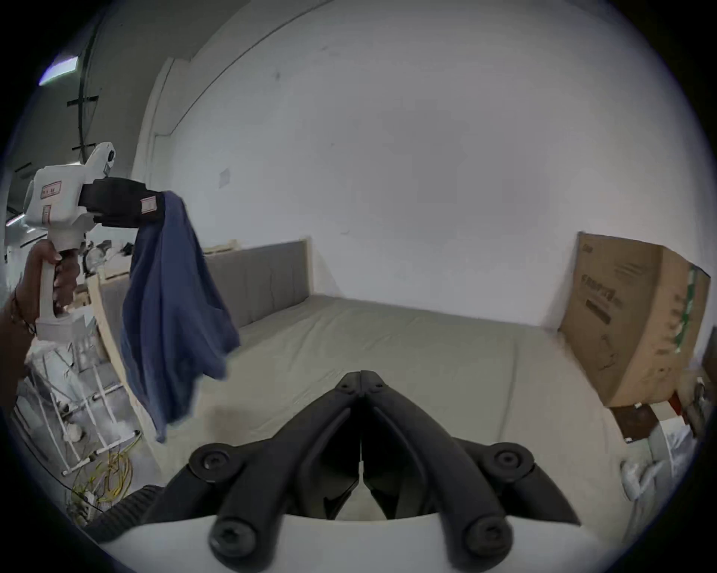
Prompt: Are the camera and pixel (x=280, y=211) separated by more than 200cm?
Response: No.

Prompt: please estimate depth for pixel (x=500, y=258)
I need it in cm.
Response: 84.9cm or so.

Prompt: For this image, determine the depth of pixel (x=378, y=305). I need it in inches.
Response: Its depth is about 45.8in.

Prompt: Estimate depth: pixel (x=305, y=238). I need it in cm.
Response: It's about 129.2cm away.

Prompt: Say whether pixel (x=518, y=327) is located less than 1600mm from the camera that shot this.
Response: Yes.

